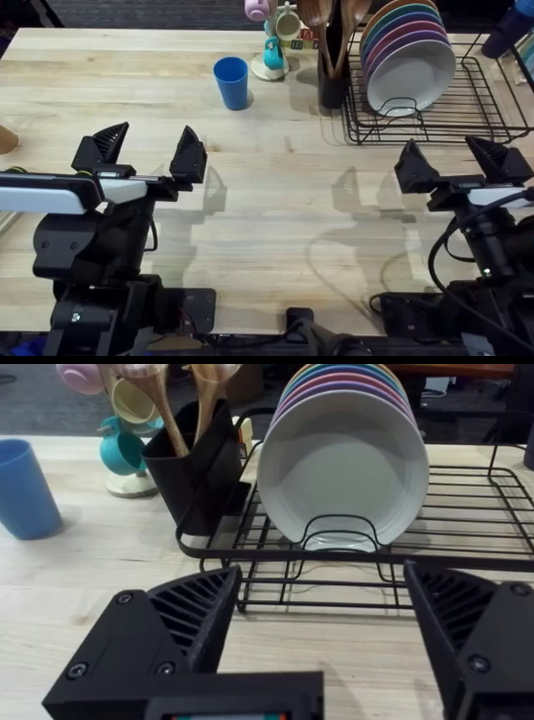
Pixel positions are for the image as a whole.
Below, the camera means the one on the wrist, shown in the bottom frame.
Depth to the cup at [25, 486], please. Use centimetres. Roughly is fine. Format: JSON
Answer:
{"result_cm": 41}
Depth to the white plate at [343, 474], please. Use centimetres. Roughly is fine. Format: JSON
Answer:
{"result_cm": 38}
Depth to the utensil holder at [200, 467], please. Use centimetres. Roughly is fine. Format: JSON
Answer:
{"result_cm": 36}
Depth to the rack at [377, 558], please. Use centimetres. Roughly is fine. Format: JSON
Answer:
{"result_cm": 28}
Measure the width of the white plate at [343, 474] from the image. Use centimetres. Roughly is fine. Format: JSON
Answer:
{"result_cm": 17}
